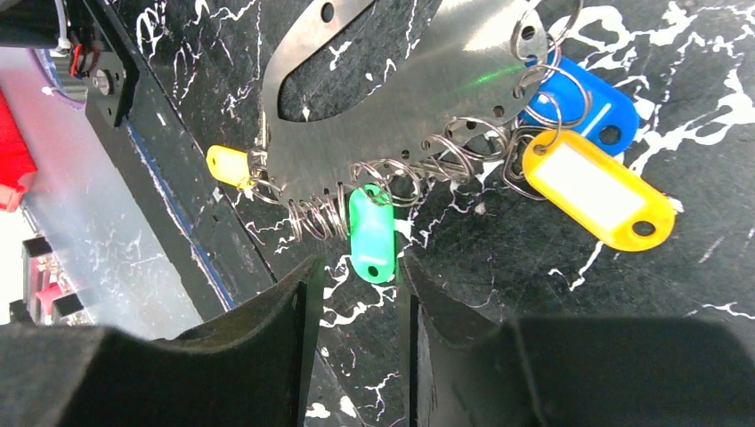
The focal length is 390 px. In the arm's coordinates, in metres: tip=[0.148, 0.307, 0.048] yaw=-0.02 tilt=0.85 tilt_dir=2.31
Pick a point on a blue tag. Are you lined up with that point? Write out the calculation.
Blue tag: pixel (609, 126)
Where the gripper would land if lowered straight down: (406, 238)
Gap right in the image ≈ 0.074 m
Gap up in the image ≈ 0.053 m
Image right, in the arm's axes = (cos(yaw), sin(yaw)) = (cos(-0.02), sin(-0.02)) = (1.000, -0.020)
Image up, in the arm's axes = (-sin(yaw), cos(yaw)) = (0.020, 1.000)
Move = gap right * image right + gap up * image up = 0.074 * (1.000, -0.020) + 0.053 * (0.020, 1.000) = (0.075, 0.052) m
Target = tip + move = (0.148, 0.307) + (0.075, 0.052) = (0.223, 0.359) m
Distance to move = sqrt(0.075^2 + 0.052^2) = 0.091 m
Lined up (within 0.02 m)? 0.091 >= 0.02, so no
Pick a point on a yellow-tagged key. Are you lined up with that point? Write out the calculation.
Yellow-tagged key: pixel (620, 208)
Where the gripper would land if lowered straight down: (406, 238)
Gap right in the image ≈ 0.080 m
Gap up in the image ≈ 0.030 m
Image right, in the arm's axes = (cos(yaw), sin(yaw)) = (cos(-0.02), sin(-0.02)) = (1.000, -0.020)
Image up, in the arm's axes = (-sin(yaw), cos(yaw)) = (0.020, 1.000)
Move = gap right * image right + gap up * image up = 0.080 * (1.000, -0.020) + 0.030 * (0.020, 1.000) = (0.081, 0.028) m
Target = tip + move = (0.148, 0.307) + (0.081, 0.028) = (0.229, 0.335) m
Distance to move = sqrt(0.081^2 + 0.028^2) = 0.086 m
Lined up (within 0.02 m)? 0.086 >= 0.02, so no
